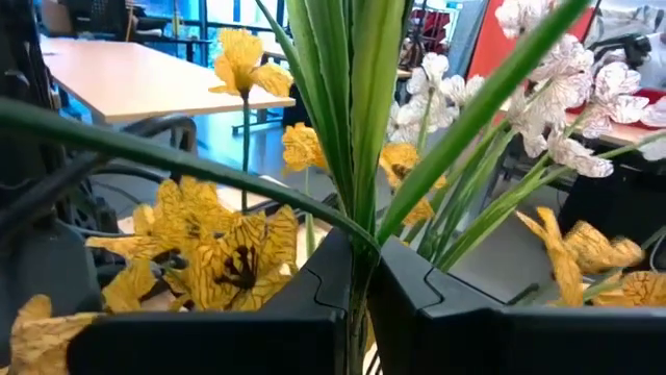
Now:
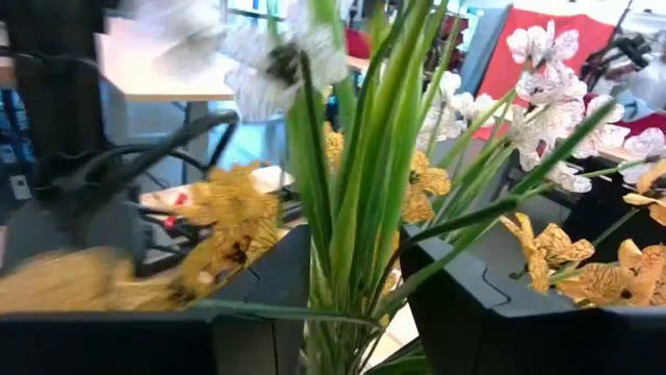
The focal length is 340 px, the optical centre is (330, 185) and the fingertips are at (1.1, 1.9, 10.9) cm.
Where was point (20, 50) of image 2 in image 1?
out of view
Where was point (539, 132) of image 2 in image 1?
[543, 112]
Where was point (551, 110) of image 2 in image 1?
[554, 86]
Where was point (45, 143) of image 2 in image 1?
out of view
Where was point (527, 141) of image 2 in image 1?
[530, 123]
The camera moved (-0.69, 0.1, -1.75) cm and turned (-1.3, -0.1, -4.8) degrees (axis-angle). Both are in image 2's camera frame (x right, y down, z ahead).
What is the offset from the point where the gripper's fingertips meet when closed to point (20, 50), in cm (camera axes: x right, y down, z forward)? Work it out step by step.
In image 1: out of view, so can't triangulate
Depth by eye ≈ 16.9 cm
Right of the camera ≈ -15.7 cm
Down from the camera ≈ -6.8 cm
From the fingertips = (right, down, depth) - fingertips = (-15.7, -6.8, 16.9) - (1.1, 1.9, 10.9) = (-16.8, -8.7, 6.0) cm
Between the fingers? no
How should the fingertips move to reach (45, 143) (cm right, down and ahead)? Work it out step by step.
In image 1: out of view, so can't triangulate
Depth by eye ≈ 19.1 cm
Right of the camera ≈ -16.3 cm
Down from the camera ≈ -2.4 cm
From the fingertips = (right, down, depth) - fingertips = (-16.3, -2.4, 19.1) - (1.1, 1.9, 10.9) = (-17.4, -4.3, 8.2) cm
Between the fingers? no
